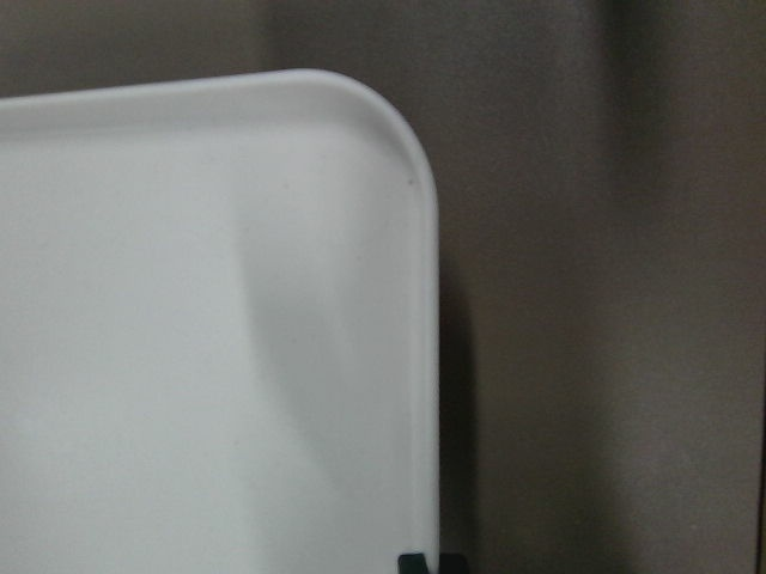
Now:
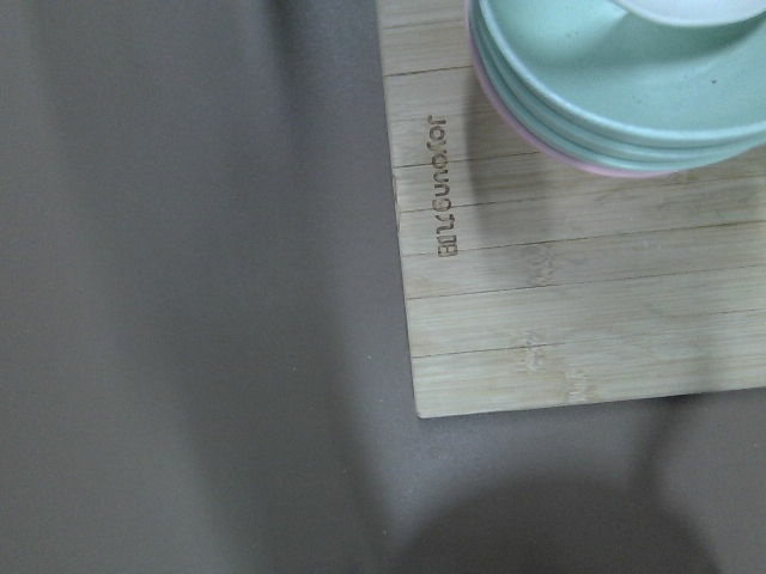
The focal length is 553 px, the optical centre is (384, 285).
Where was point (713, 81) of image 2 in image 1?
out of view
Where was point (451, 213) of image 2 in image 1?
out of view
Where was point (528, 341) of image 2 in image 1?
out of view
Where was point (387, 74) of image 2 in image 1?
out of view
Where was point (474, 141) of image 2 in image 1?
out of view
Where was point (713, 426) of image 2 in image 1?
out of view
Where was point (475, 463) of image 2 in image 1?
out of view
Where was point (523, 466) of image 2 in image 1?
out of view
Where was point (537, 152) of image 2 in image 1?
out of view
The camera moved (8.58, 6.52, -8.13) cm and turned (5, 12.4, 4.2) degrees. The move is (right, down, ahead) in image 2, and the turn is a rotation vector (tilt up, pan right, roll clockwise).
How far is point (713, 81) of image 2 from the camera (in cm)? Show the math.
Same point in image 1: out of view, so can't triangulate
Depth ≈ 20.6 cm
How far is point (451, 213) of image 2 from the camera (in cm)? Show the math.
Same point in image 1: out of view, so can't triangulate
Depth ≈ 28.1 cm
